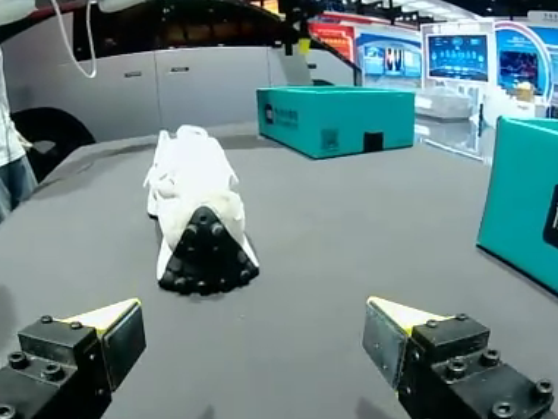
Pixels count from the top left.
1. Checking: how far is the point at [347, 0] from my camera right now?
5.91 m
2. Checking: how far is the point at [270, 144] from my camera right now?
0.80 m
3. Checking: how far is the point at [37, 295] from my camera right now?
0.23 m
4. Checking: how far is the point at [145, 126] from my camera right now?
2.50 m
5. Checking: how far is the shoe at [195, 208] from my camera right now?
0.24 m
